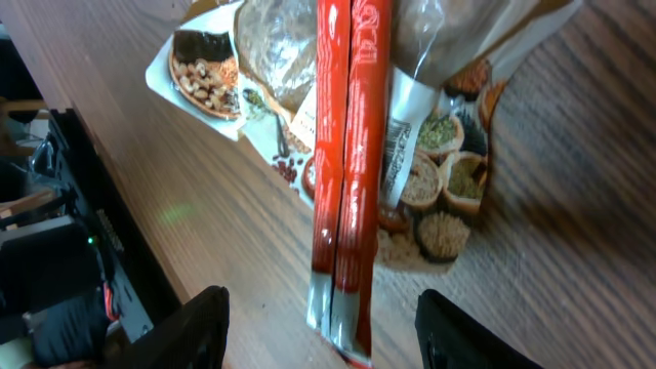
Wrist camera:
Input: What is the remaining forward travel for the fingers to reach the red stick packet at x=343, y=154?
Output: Approximately 0.011 m.
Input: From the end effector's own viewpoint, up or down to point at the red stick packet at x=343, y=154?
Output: Should be up.
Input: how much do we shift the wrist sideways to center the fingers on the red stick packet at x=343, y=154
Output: I'd say 0.005 m to the right.
